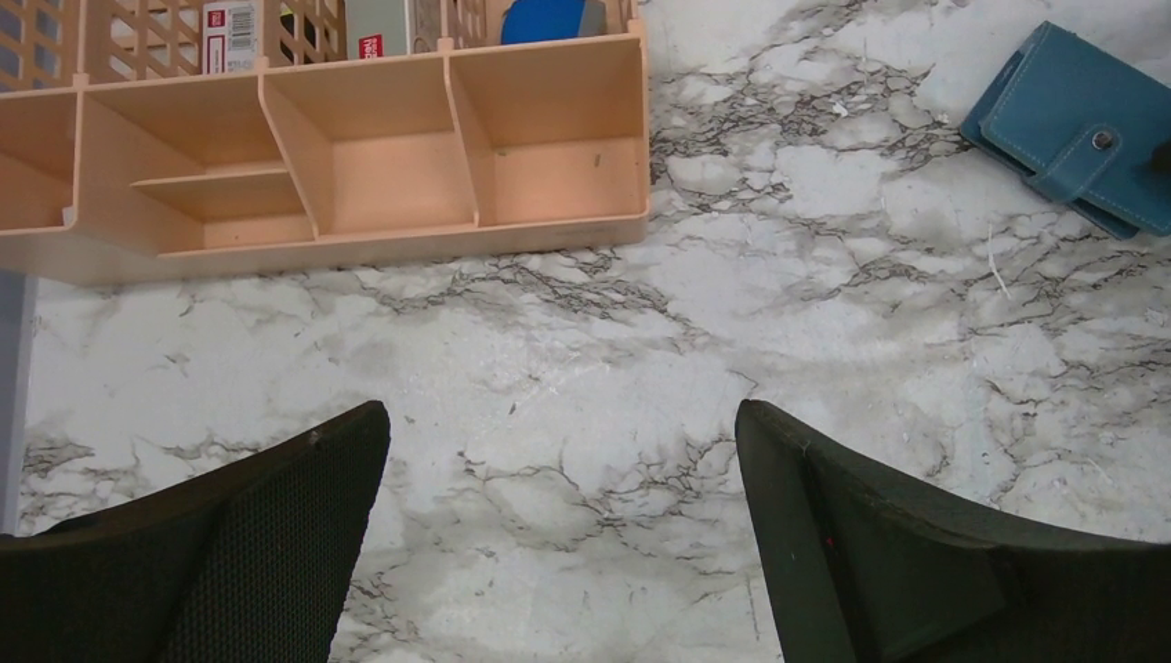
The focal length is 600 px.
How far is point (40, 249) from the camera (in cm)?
26.9
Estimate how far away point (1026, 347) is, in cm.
30.6
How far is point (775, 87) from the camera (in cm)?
33.1
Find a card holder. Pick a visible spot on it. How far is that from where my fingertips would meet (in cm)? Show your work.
Where the fingertips would meet: at (561, 413), depth ≈ 14.9 cm
Card holder: at (1076, 126), depth ≈ 29.7 cm
Forward = object depth − fingertip depth = 29.7 − 14.9 = 14.8 cm
Right of the fingertips ≈ 25.1 cm
Down from the fingertips ≈ -12.5 cm
Total distance = √(forward² + right² + down²) = √(14.8² + 25.1² + (-12.5)²) = 31.7 cm
